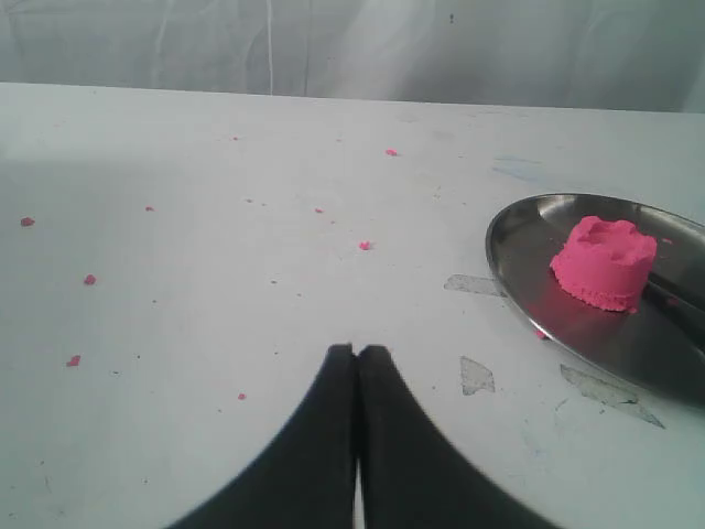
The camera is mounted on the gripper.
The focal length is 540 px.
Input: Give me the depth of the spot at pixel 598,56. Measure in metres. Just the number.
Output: 0.808
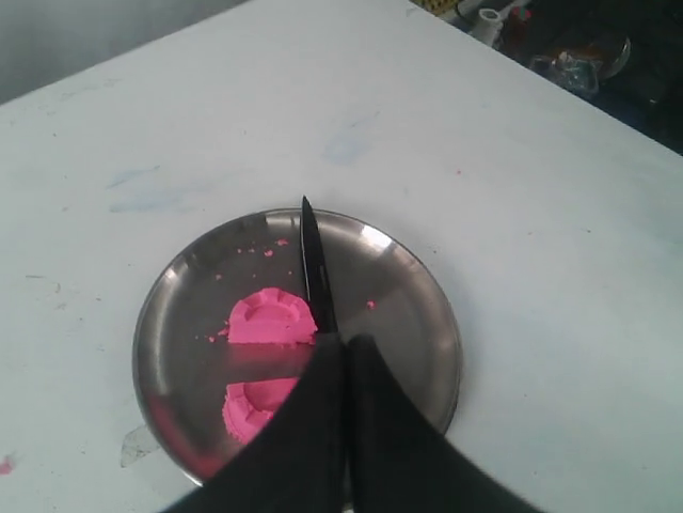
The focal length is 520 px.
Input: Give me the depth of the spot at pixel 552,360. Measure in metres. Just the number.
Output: 0.457
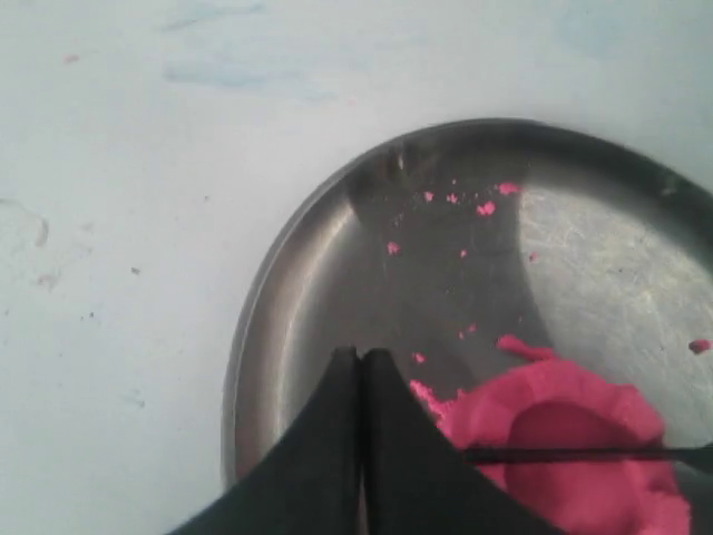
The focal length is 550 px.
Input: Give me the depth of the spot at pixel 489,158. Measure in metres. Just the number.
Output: 0.259
